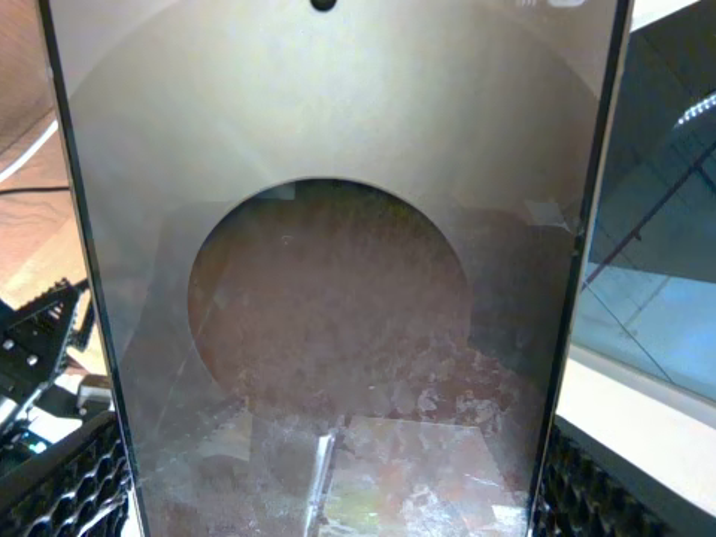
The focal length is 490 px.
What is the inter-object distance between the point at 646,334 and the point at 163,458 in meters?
1.531

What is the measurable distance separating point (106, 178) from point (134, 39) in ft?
0.069

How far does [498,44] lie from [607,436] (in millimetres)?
1283

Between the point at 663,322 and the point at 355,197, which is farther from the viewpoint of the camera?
the point at 663,322

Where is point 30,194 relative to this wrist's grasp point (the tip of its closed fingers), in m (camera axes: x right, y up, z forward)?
(-0.448, 0.136, 0.549)

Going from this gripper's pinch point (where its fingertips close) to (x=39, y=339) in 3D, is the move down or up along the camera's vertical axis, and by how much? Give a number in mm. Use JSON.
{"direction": "down", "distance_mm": 24}

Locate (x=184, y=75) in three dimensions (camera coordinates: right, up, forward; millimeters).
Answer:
(-25, 28, 69)

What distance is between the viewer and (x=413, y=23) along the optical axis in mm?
67

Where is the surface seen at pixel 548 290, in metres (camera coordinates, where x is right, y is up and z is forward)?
(0.030, -0.003, 0.079)

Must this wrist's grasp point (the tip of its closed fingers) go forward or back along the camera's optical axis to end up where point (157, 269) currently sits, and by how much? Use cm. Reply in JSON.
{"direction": "back", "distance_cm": 1.7}

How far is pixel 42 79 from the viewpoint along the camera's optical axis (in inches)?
18.22

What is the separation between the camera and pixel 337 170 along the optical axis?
7.3 centimetres

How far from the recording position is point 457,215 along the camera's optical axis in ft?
0.248

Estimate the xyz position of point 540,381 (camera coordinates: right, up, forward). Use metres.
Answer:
(0.031, -0.019, 0.085)

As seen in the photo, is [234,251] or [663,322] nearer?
[234,251]

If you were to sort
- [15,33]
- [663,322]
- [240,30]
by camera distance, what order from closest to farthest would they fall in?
1. [240,30]
2. [15,33]
3. [663,322]

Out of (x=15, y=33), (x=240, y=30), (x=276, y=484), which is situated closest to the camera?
(x=240, y=30)

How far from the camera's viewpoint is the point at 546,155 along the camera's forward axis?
0.237 feet

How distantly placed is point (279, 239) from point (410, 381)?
0.110 ft

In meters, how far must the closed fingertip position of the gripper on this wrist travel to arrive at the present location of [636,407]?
1.254

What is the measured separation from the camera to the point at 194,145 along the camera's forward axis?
7.2 cm

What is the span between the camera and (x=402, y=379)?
85 mm

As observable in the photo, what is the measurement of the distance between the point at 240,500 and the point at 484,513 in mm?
47

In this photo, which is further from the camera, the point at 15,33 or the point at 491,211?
the point at 15,33

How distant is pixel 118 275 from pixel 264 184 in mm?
29

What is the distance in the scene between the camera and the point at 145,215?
0.075 metres

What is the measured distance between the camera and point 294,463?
0.091 meters
